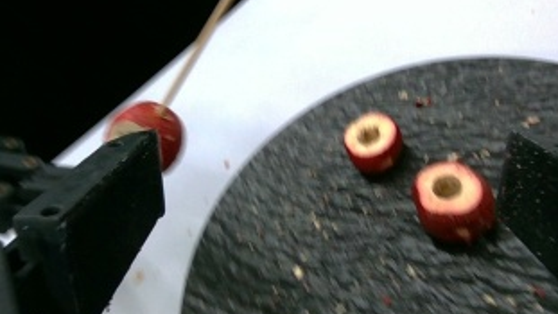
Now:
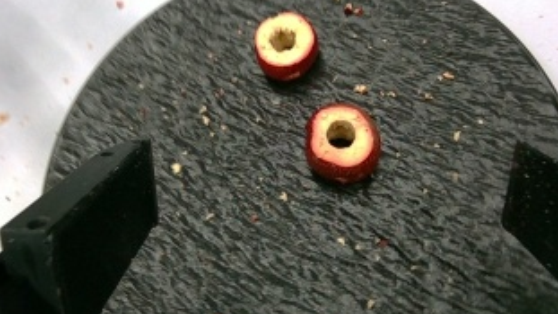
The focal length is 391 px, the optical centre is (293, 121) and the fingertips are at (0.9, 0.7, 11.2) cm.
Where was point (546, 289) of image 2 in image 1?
out of view
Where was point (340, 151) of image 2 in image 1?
[451, 201]
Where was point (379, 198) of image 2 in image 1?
[510, 247]
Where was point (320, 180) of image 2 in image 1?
[442, 245]
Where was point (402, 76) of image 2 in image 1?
[489, 138]
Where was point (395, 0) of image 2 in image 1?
[458, 83]
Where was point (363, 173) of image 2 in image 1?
[483, 219]
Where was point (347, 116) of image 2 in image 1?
[448, 170]
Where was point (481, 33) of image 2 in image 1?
[550, 79]
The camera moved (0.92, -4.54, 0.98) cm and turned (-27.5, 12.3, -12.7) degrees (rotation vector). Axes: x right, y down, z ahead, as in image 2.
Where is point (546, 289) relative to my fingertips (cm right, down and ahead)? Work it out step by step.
Match in image 1: out of view, so can't triangulate
Depth by eye ≈ 12.2 cm
Right of the camera = (x - centre x) * depth / focal length = (546 - 293) * 12.2 / 391 = 7.9 cm
Down from the camera = (y - centre y) * depth / focal length = (289 - 121) * 12.2 / 391 = 5.2 cm
Offset = (right, down, depth) - fingertips = (7.9, 5.2, 12.2) - (0.9, 0.7, 11.2) = (7.0, 4.5, 1.0) cm
Between the fingers? no
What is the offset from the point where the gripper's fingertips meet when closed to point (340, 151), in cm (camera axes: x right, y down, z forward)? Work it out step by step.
Match in image 1: (451, 201)
Lens distortion: small
Corrected for the turn = (451, 201) rotated by (27.5, -12.3, 12.7) degrees = (360, 34)
Disparity in y = 34 - 151 = -117 px
Pixels from centre = 34 - 121 = -87 px
Depth = (focal length * move down - pixels from centre * move ahead) / disparity = (391 * (-4.54) - (-87) * 0.98) / (-117) = (-1775.14 - (-85.26)) / (-117) = -1689.88 / (-117) = 14.4 cm
Right of the camera = (x - centre x) * depth / focal length = (340 - 293) * 14.4 / 391 = 1.7 cm
Down from the camera = (y - centre y) * depth / focal length = (151 - 121) * 14.4 / 391 = 1.1 cm
Offset = (right, down, depth) - fingertips = (1.7, 1.1, 14.4) - (0.9, 0.7, 11.2) = (0.8, 0.4, 3.2) cm
Between the fingers? no
